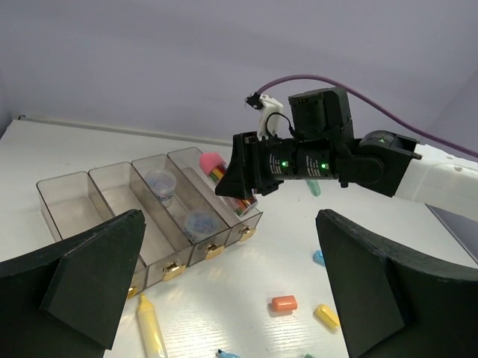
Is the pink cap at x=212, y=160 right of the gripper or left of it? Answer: Left, as far as I can tell.
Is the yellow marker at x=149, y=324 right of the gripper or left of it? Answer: Left, as far as I can tell.
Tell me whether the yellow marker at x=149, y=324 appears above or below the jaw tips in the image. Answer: In the image, the yellow marker at x=149, y=324 is below the jaw tips.
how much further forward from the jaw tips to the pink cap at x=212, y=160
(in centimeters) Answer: About 27.0 centimeters, forward only.
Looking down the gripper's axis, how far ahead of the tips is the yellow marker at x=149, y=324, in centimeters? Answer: 1.9 centimeters forward.
